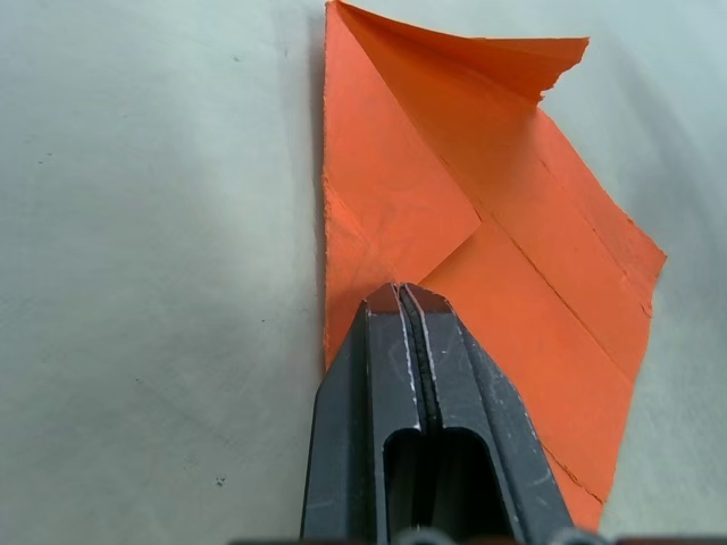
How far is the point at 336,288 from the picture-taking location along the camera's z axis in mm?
100

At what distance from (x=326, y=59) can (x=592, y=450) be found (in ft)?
0.414

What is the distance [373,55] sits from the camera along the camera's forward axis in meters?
0.128

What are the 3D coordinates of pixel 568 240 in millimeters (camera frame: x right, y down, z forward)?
(69, -10, 151)

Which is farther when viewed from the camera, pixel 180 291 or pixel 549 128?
pixel 549 128

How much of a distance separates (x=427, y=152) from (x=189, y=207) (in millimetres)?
67

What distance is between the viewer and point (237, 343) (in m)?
0.085

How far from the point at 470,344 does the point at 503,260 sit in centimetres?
6.6

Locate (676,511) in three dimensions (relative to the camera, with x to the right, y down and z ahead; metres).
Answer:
(0.088, 0.068, 0.125)

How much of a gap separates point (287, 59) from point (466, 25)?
0.281 feet

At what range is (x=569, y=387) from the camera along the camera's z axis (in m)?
0.123

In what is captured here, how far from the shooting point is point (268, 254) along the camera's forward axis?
0.312ft

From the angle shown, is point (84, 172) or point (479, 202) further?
point (479, 202)

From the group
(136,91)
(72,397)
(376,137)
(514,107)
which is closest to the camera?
(72,397)

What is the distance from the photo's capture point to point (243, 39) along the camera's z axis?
0.373ft

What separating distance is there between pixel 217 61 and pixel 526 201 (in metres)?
0.101

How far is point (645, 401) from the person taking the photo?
141 millimetres

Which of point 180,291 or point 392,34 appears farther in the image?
point 392,34

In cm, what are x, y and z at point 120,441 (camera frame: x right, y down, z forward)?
(-3.9, 2.7, 7.1)

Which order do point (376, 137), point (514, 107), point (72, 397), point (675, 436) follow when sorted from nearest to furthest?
1. point (72, 397)
2. point (376, 137)
3. point (675, 436)
4. point (514, 107)

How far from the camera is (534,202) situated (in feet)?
0.488

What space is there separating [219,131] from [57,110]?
0.100ft

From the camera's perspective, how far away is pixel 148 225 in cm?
8.6
